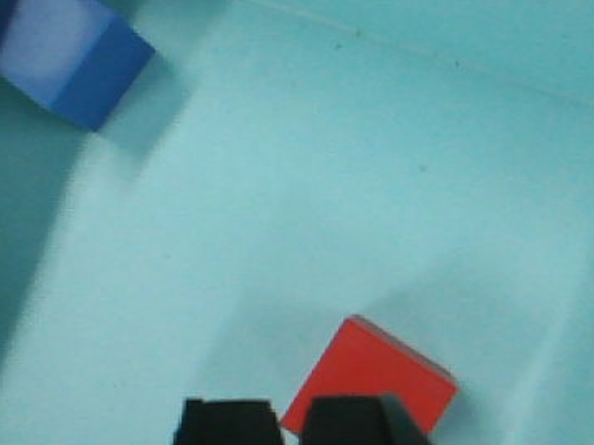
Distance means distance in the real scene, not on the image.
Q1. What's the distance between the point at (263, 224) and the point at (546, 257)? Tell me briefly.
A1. I get 8.7 centimetres.

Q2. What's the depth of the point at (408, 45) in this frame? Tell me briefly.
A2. It's 25.5 centimetres away.

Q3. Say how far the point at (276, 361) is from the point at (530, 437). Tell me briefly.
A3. About 7.9 centimetres.

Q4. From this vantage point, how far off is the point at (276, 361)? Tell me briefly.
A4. It's about 25.4 centimetres away.

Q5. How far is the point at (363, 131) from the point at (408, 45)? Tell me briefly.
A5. approx 3.0 centimetres

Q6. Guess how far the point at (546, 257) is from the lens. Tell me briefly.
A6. 24.6 centimetres or so.

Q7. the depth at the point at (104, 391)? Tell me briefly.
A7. Maybe 26.1 centimetres.

